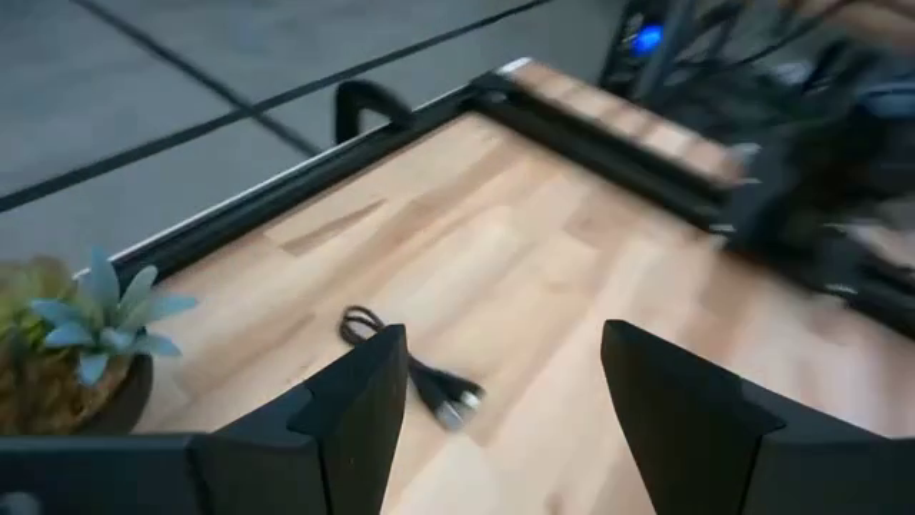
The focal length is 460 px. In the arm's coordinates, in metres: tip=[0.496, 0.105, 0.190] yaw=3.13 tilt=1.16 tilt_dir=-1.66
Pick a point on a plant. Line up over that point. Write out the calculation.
Plant: pixel (100, 322)
Where the gripper would land: below the image
Error right in the image ≈ -0.154 m
Error up in the image ≈ 0.060 m
Image right, in the arm's axes = (cos(yaw), sin(yaw)) = (cos(3.13), sin(3.13)) = (-1.000, 0.012)
Image up, in the arm's axes = (-sin(yaw), cos(yaw)) = (-0.012, -1.000)
Move = error right × image right + error up × image up = -0.154 × (-1.000, 0.012) + 0.060 × (-0.012, -1.000) = (0.153, -0.062) m
Goal = tip + move = (0.496, 0.105) + (0.153, -0.062) = (0.649, 0.043) m
Distance to move = √(0.153² + (-0.062)²) = 0.165 m
Lined up already (within 0.02 m)? 0.165 ≥ 0.02, so no
